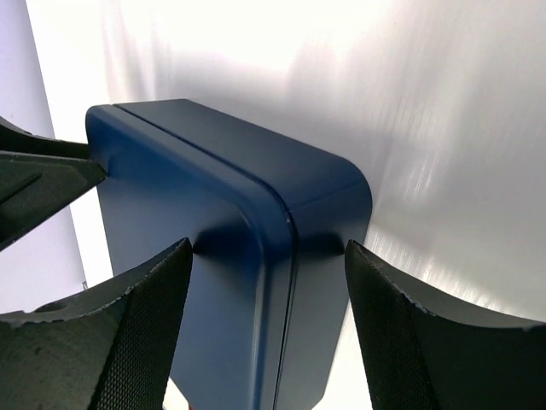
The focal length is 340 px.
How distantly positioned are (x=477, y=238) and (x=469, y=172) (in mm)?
26

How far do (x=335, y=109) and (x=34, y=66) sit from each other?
612 millimetres

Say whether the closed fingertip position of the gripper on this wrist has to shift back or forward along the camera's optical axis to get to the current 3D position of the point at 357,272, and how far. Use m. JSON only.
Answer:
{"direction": "back", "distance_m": 0.027}

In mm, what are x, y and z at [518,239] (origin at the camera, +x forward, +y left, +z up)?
(116, -85, -12)

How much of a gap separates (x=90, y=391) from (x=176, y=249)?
60 mm

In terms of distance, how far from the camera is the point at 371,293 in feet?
0.344

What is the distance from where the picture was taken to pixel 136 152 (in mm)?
174

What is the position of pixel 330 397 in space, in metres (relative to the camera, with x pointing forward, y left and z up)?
(0.216, -0.037, -0.126)

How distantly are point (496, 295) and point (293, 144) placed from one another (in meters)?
0.109

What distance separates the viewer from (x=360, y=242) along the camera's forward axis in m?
0.160

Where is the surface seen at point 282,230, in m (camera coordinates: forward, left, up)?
(0.120, -0.003, -0.009)

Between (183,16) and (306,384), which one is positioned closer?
(306,384)

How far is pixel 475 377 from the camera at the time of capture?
56 mm

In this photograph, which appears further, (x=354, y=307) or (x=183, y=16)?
(x=183, y=16)

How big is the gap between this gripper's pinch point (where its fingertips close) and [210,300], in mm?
38

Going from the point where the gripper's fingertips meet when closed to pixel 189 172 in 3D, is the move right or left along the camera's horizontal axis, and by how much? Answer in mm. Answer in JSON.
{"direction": "left", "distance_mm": 33}

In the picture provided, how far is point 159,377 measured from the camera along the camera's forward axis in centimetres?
10.3

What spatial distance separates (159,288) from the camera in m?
0.102

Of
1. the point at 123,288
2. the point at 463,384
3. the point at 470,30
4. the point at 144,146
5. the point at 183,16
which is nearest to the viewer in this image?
the point at 463,384

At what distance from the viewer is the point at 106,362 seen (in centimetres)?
7.0

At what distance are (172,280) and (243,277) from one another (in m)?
0.027

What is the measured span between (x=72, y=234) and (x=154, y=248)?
64.3cm

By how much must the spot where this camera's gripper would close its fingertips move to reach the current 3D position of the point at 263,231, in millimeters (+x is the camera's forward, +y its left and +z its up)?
(-33, 1, 9)

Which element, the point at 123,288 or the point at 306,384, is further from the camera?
the point at 306,384

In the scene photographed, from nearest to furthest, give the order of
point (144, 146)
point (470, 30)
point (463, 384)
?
1. point (463, 384)
2. point (470, 30)
3. point (144, 146)

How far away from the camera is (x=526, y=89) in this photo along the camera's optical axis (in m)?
0.103

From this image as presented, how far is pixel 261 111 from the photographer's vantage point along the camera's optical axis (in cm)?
19.1
